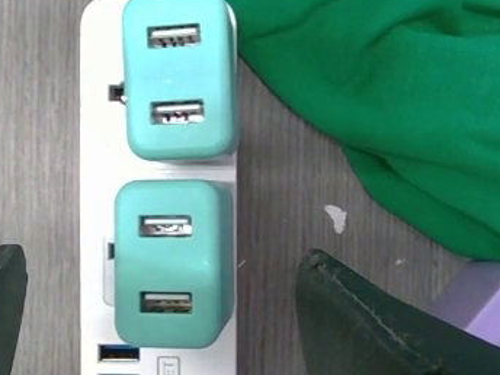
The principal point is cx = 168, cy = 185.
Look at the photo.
camera frame is x right, y up, z forward. where is the plug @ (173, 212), in centimetres?
Answer: (0.1, -0.7, 14.8)
